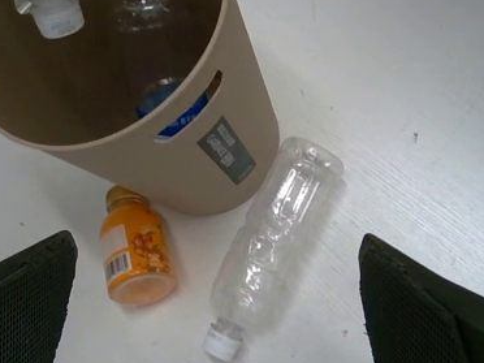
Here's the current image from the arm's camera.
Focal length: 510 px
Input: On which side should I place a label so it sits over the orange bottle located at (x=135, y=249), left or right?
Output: left
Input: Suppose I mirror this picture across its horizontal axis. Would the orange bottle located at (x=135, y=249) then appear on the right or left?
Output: left
